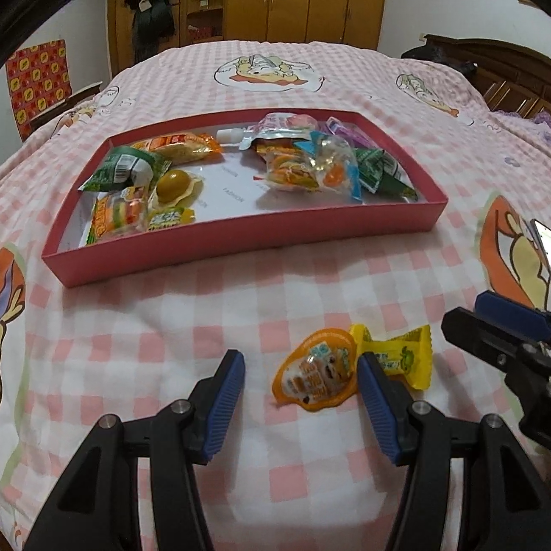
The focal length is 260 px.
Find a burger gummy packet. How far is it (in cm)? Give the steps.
Location: (317, 377)
Endpoints: (278, 370), (354, 369)
Apparent size = sqrt((354 - 278)^2 + (370 - 369)^2) = 76 px
Physical size: about 3.4 cm
Distance = focal length * physical size / apparent size = 260 * 3.4 / 76 = 11.6 cm
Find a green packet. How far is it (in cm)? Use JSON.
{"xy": [126, 167], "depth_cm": 14.4}
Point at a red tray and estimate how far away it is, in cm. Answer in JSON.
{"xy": [254, 232], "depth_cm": 13.4}
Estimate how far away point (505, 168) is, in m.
0.33
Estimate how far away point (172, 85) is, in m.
0.38
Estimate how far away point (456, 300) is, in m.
0.15
